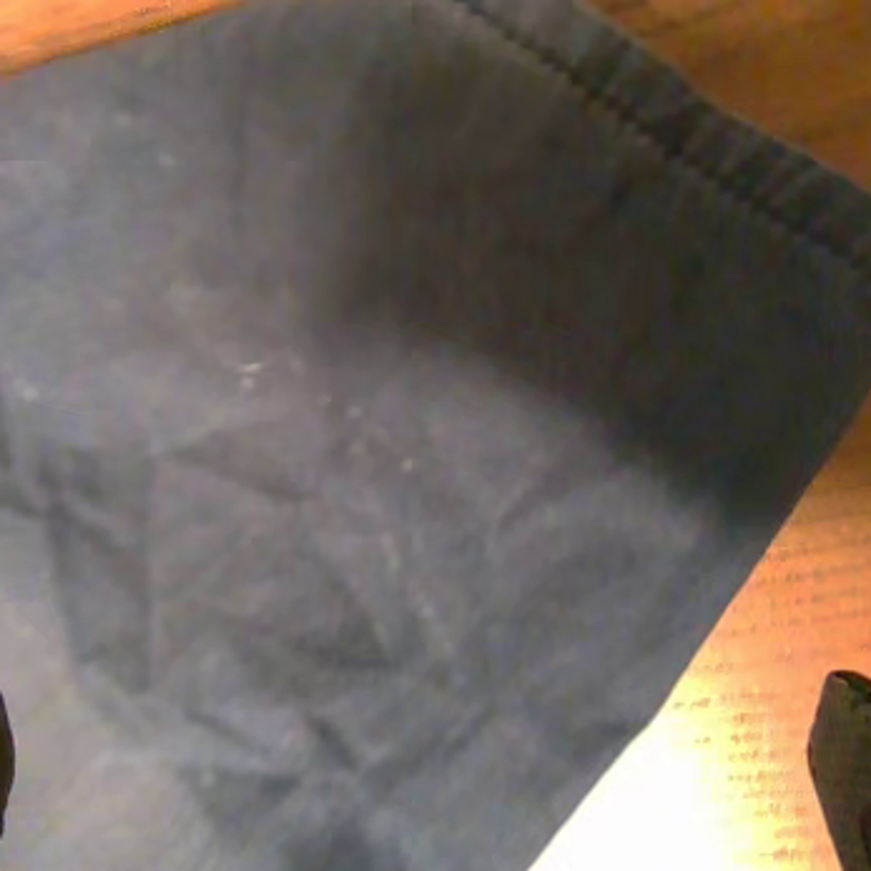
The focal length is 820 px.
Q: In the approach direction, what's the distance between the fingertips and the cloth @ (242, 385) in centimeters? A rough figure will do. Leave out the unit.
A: 9
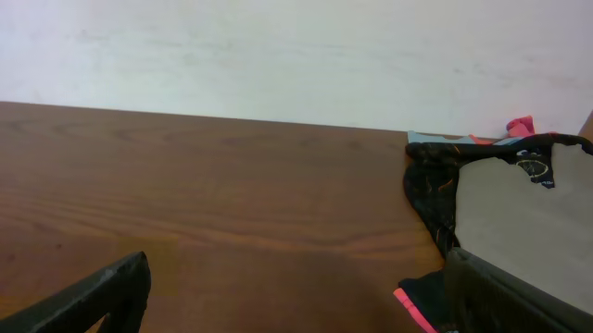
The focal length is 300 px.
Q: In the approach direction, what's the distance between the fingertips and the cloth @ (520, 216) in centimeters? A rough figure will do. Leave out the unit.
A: 22
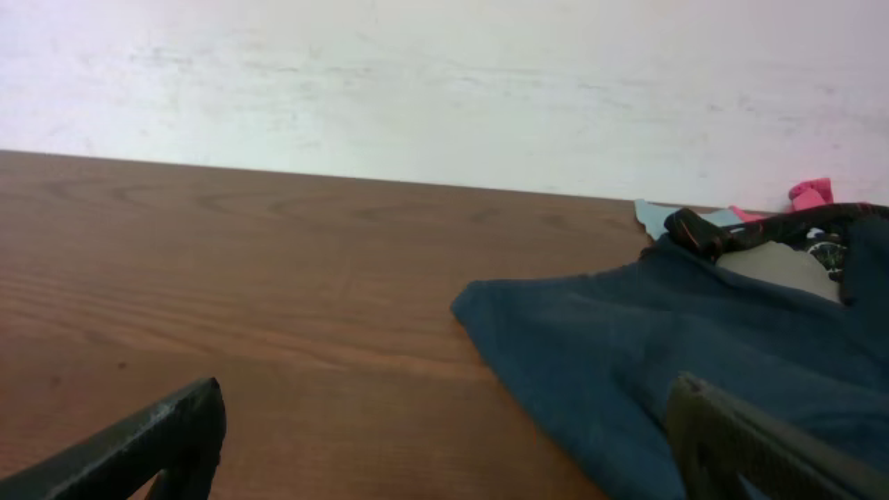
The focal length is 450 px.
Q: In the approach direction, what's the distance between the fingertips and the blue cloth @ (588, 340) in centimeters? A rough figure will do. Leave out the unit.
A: 20
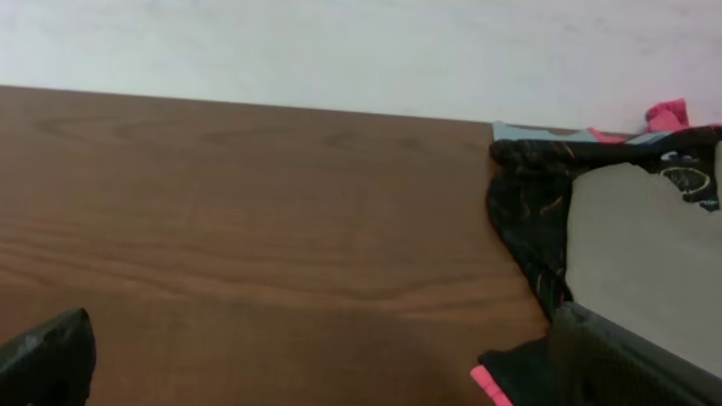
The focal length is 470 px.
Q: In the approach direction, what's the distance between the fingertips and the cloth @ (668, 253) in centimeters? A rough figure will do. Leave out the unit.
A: 23
